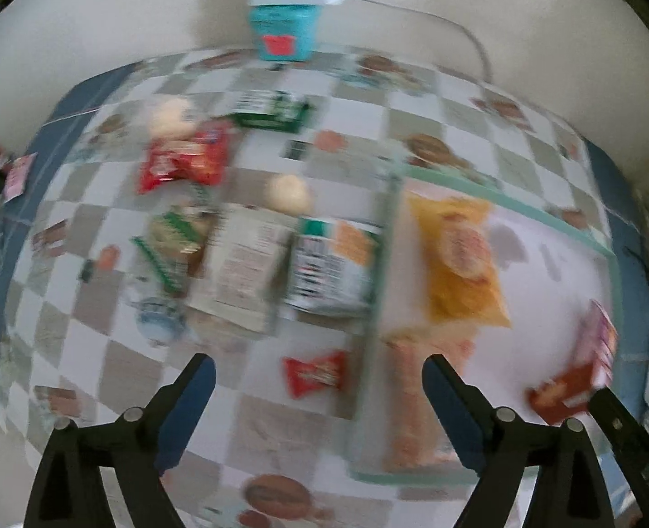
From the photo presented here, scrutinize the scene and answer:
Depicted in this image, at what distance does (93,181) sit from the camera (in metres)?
0.24

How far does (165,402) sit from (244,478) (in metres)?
0.14

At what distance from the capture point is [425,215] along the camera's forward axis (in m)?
0.19

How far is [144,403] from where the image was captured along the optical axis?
0.17 meters

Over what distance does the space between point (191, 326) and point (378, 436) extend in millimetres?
160

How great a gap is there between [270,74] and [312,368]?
1.133ft

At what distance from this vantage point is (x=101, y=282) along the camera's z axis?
20.1cm

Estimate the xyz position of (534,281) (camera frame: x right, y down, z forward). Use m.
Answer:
(0.196, 0.012, 0.206)

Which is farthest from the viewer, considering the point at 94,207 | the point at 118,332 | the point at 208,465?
the point at 94,207

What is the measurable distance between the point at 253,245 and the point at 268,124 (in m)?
0.14

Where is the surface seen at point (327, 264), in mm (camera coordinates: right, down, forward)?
(2, 0, 182)

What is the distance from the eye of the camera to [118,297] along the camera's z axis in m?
0.20

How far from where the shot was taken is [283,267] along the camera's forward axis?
204mm

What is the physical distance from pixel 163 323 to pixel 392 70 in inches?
15.60

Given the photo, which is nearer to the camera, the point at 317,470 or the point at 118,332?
the point at 317,470

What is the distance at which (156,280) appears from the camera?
0.20m

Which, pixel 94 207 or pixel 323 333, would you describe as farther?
pixel 94 207

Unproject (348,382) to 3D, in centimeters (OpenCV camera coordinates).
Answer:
(1.7, 8.2, 18.1)

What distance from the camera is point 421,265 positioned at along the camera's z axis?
0.21m

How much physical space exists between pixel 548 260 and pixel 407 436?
219 mm

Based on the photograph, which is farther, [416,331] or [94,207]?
[94,207]

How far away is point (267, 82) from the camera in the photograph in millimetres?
291

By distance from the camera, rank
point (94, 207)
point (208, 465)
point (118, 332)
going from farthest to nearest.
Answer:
point (94, 207), point (118, 332), point (208, 465)
